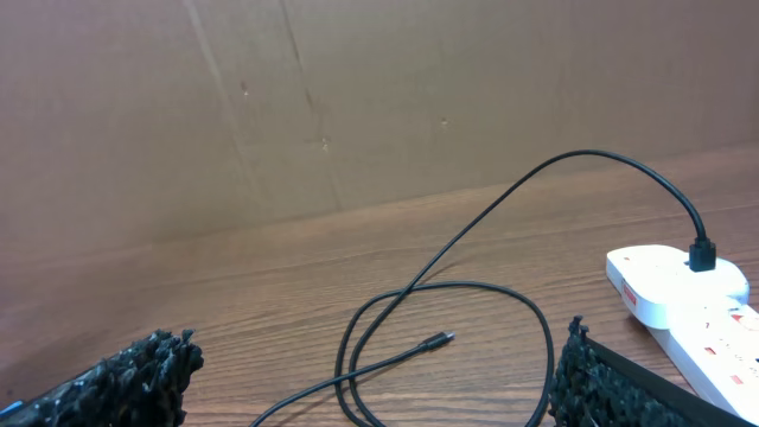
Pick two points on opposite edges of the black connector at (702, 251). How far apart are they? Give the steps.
Physical size ≈ 2.3 cm
Edges: (702, 239), (702, 271)
Size in pixels = 271 − 239 = 32 px
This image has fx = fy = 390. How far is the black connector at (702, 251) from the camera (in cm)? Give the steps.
Depth = focal length × physical size ÷ size in pixels = 390 × 2.3 ÷ 32 = 28.0 cm
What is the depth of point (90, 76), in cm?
62.0
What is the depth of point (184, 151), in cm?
65.5
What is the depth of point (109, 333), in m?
0.484
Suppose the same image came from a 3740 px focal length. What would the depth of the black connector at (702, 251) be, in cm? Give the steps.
Depth = focal length × physical size ÷ size in pixels = 3740 × 2.3 ÷ 32 = 268.8 cm
